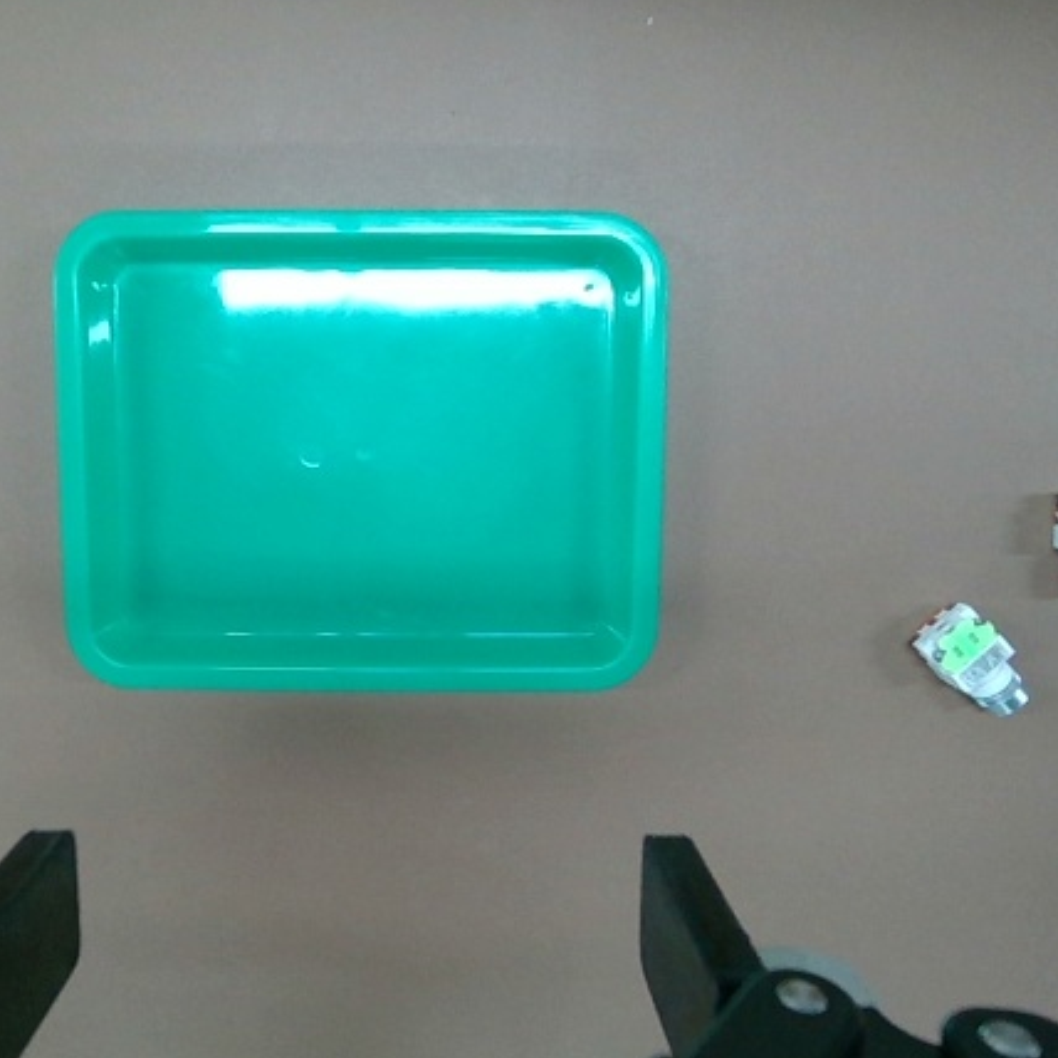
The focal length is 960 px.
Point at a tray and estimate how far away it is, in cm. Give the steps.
Location: (362, 438)
Opposite edges: (60, 451), (663, 451)
Apparent size = 663 - 60 = 603 px
Real size ≈ 33.1 cm
Depth = focal length * real size / apparent size = 960 * 33.1 / 603 = 52.7 cm
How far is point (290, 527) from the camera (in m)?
0.558
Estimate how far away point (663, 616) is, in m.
0.564
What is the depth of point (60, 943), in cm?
14.4
